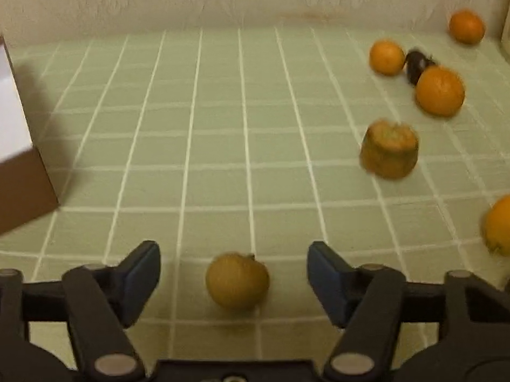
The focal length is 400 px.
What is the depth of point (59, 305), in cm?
8.8
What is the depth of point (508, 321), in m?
0.070
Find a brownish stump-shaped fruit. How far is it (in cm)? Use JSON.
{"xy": [389, 149], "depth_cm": 22.2}
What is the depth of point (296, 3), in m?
0.413
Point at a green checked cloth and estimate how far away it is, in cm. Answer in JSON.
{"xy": [219, 124], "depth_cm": 27.8}
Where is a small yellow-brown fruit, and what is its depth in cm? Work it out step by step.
Position in the image: (236, 281)
Opposite edges: (204, 282), (270, 282)
Apparent size = 270 - 204 = 66 px
Actual size ~ 2.7 cm
Depth = focal length * actual size / apparent size = 400 * 2.7 / 66 = 16.4 cm
